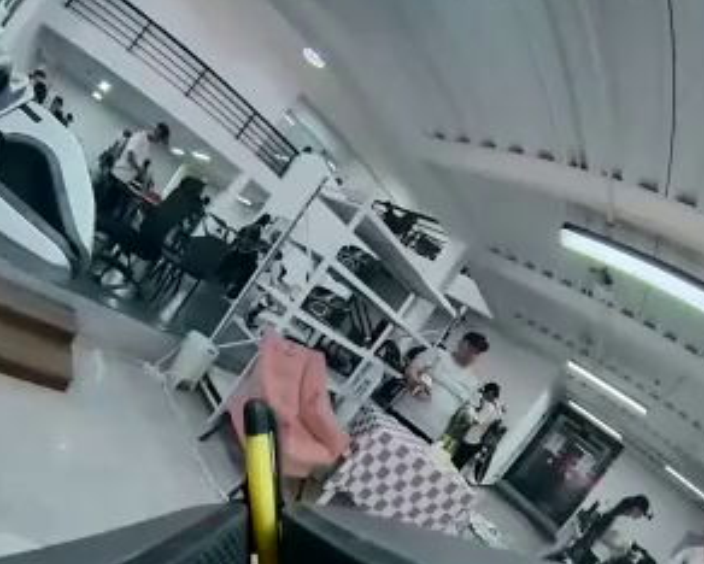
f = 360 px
Along the camera's viewing axis, the point at [162, 235] is 13.2 feet out.
The point at [25, 34] is at a depth of 19.6 feet.
The segment joining the point at [162, 235] and the point at [25, 34] has a length of 26.8 feet.
Out of the point at [42, 312] and the point at [466, 119], the one further from the camera is the point at [466, 119].
